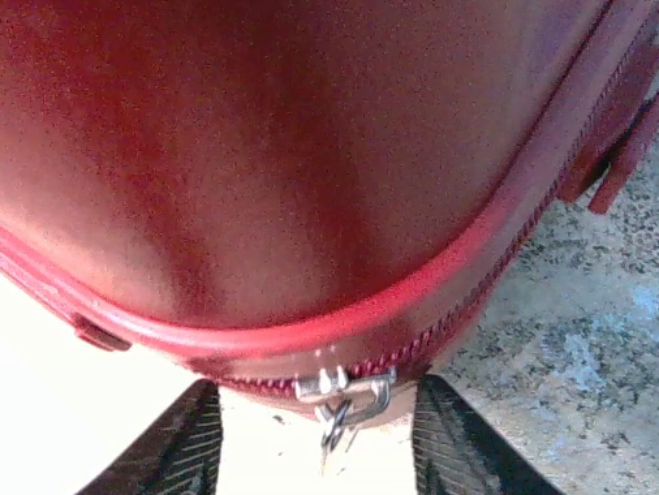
(1) which is deeper the point at [630, 425] or the point at [197, 477]
Solution: The point at [630, 425].
(2) Report the depth value at the point at [20, 354]. I need it in millimetres.
Solution: 226 mm.
(3) Length of the straight line joining the point at [197, 477] and the point at [20, 354]? I need it in millimetres.
Solution: 189 mm.
(4) In terms of distance to the camera, which is greater: the point at [190, 455] or the point at [395, 427]?
Solution: The point at [395, 427].
(5) In terms of depth, which comes first from the camera: the point at [610, 341] or the point at [210, 403]?
Solution: The point at [210, 403].
(6) need distance the point at [610, 341] to the point at [210, 403]
I need it in millimetres.
Solution: 169 mm.
